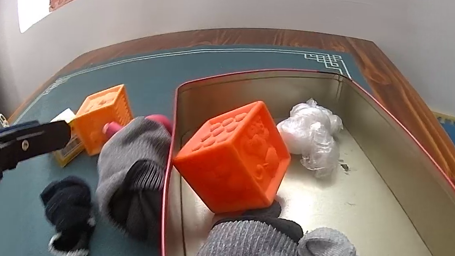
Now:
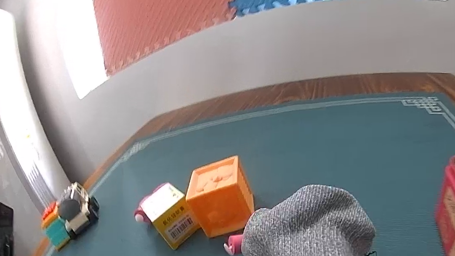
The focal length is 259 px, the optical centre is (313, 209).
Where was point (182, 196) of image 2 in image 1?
[74, 117]
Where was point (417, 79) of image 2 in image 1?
[333, 40]
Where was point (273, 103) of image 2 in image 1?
[186, 46]
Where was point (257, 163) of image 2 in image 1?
[148, 95]
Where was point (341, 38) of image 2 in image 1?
out of view
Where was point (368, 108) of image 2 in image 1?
[268, 57]
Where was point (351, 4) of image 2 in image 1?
out of view
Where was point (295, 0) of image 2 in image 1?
out of view
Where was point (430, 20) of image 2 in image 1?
out of view
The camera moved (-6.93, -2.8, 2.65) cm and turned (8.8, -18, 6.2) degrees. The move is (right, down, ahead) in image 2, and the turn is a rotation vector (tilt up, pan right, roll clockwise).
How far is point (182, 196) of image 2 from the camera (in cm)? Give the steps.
In image 1: (74, 117)
Lens distortion: too large to triangulate
Estimated depth ≈ 23.7 cm
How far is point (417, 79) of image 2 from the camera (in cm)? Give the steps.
In image 1: (333, 40)
Lens distortion: too large to triangulate
Estimated depth ≈ 54.7 cm
